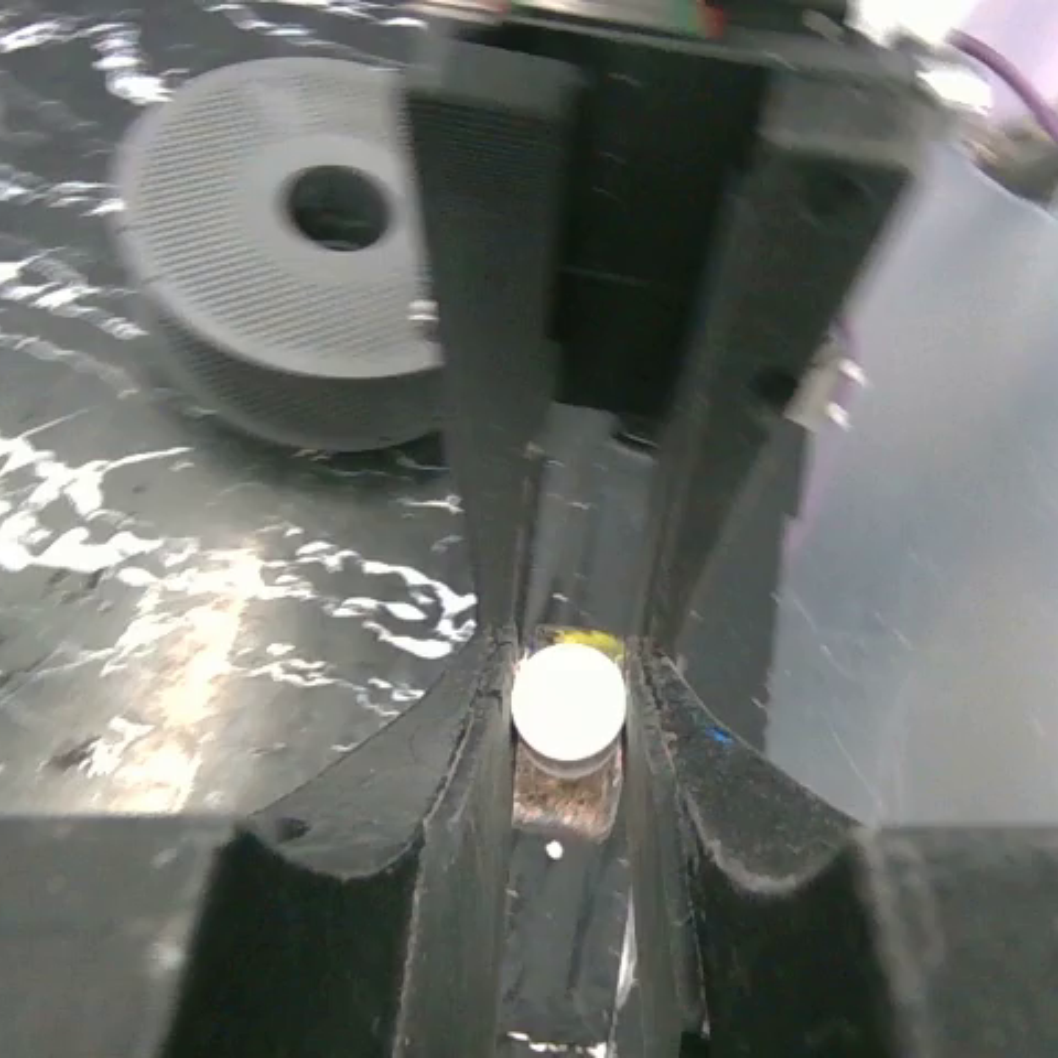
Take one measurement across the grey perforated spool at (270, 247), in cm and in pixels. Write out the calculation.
True span ≈ 19.2 cm
Edge pixels: (245, 65), (299, 445)
Span in the image = √((299 - 245)² + (445 - 65)²) = 384 px
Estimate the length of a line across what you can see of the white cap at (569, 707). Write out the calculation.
True span ≈ 1.7 cm
Edge pixels: (569, 644), (569, 770)
Span in the image = 770 - 644 = 126 px
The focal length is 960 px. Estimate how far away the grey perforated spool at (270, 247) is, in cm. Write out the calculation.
Distance from the camera = focal length · true span / span in the image = 960 · 19.2 / 384 = 48.0 cm
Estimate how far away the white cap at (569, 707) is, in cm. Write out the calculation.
Distance from the camera = focal length · true span / span in the image = 960 · 1.7 / 126 = 13.0 cm
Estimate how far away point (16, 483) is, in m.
0.425
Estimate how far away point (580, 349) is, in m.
0.161
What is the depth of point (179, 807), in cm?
38.8
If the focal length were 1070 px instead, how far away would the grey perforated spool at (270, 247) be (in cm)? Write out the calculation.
Distance from the camera = focal length · true span / span in the image = 1070 · 19.2 / 384 = 53.5 cm
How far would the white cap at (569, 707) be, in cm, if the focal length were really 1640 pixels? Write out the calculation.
Distance from the camera = focal length · true span / span in the image = 1640 · 1.7 / 126 = 22.1 cm
